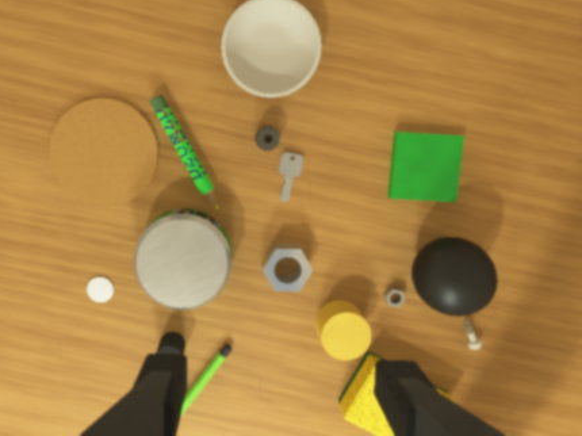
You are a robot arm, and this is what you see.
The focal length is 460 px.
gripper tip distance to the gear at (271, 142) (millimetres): 293
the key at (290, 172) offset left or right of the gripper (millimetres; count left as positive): -32
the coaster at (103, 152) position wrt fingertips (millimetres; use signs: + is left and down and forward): [+134, -43, +300]
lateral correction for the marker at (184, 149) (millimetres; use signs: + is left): +61
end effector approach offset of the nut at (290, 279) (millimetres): 301
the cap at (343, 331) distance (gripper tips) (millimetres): 317
